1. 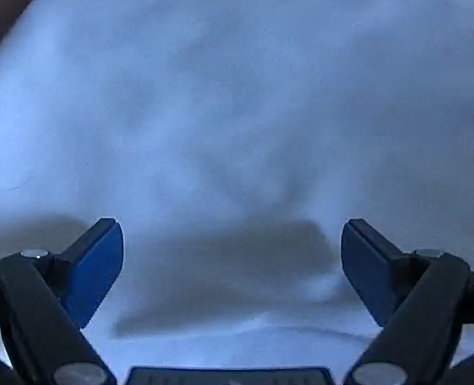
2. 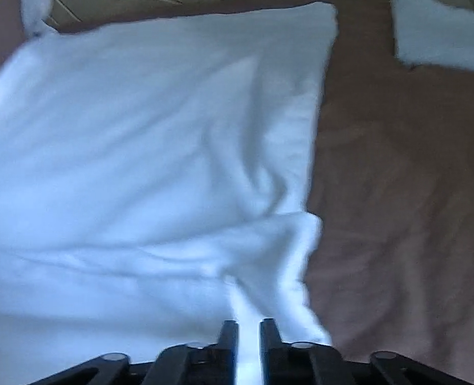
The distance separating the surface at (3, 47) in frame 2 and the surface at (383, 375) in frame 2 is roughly 62cm.
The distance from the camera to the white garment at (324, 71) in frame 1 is 21cm.
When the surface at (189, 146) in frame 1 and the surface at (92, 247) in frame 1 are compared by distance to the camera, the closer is the surface at (92, 247) in frame 1.
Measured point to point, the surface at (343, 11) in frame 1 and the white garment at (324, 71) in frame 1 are 4cm apart.
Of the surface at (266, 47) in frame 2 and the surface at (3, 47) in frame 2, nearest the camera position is the surface at (266, 47) in frame 2.
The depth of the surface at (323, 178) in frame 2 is 25cm.
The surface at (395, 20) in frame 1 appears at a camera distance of 22cm.
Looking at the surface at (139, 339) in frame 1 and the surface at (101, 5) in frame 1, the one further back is the surface at (101, 5) in frame 1.
